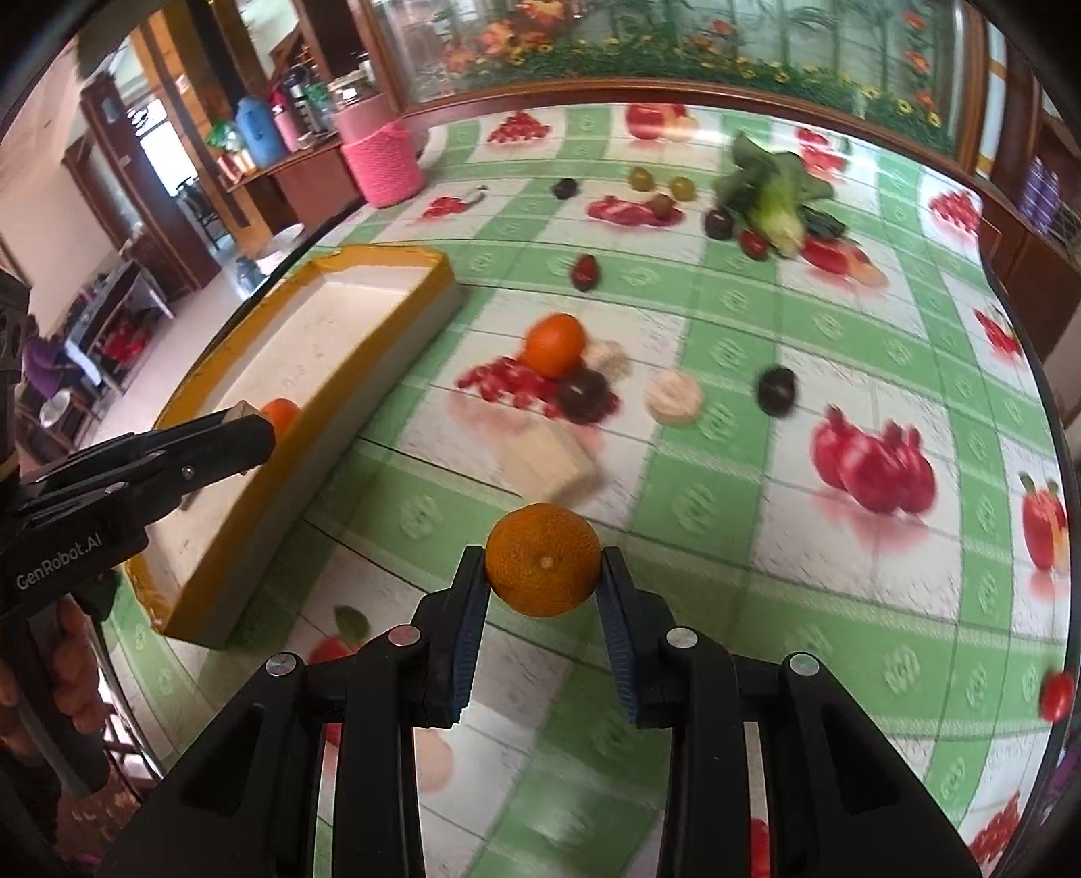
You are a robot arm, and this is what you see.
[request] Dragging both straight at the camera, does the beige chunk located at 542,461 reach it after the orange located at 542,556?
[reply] yes
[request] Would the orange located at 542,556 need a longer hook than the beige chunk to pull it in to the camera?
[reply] no
